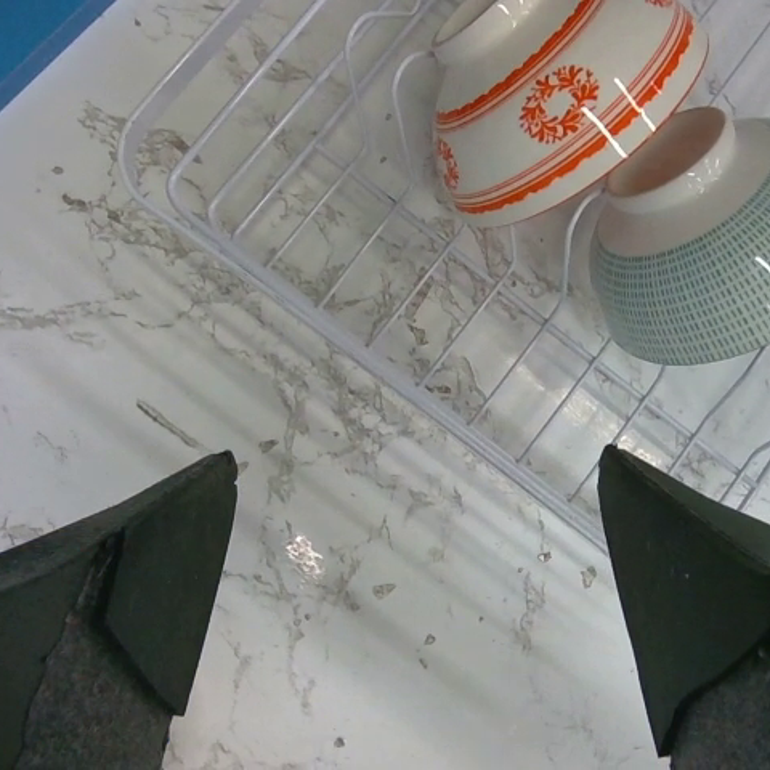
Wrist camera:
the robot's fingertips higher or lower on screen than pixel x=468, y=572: Higher
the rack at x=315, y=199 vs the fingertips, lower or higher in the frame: Higher
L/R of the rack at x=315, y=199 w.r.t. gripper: Left
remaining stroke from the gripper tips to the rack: 193 mm
